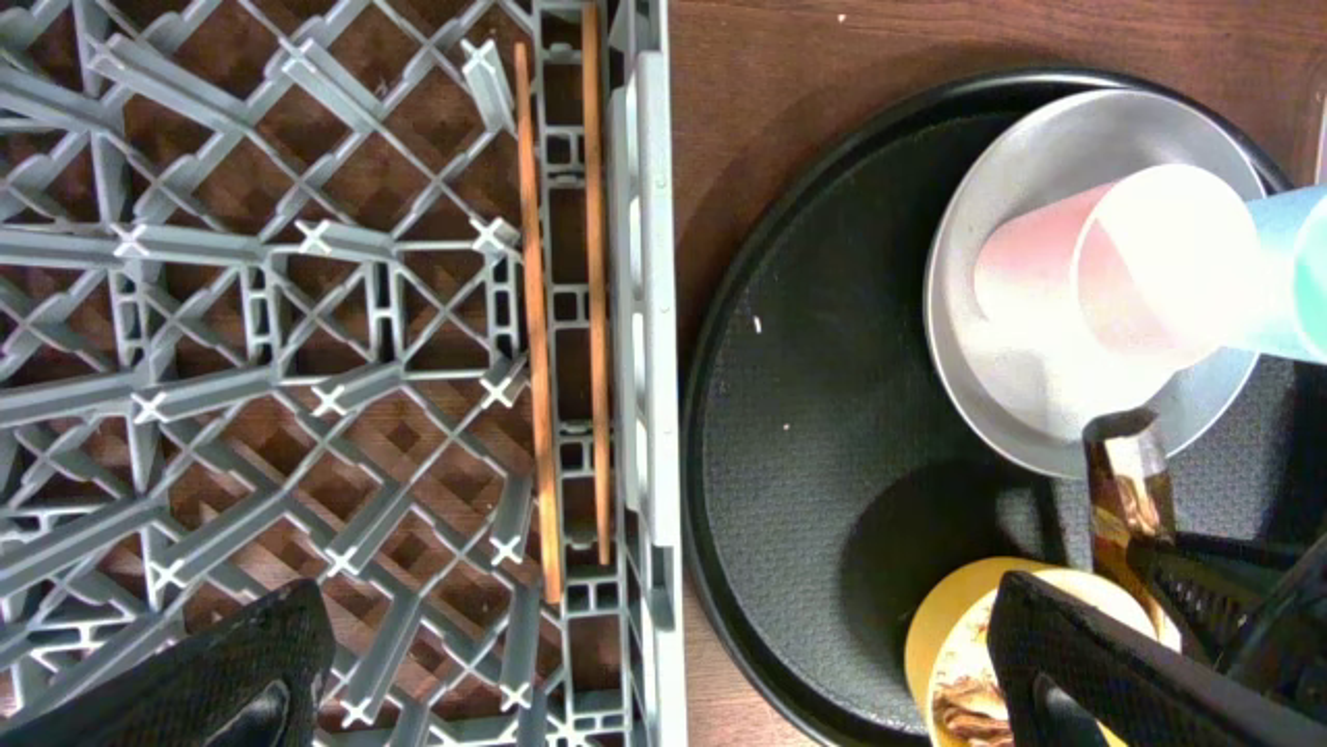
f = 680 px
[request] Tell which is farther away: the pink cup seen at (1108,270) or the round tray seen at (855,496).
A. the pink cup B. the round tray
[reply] B.
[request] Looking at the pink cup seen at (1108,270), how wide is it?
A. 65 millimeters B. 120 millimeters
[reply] A.
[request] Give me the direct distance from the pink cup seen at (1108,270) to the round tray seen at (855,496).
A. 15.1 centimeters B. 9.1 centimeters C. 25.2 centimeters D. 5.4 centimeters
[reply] A.
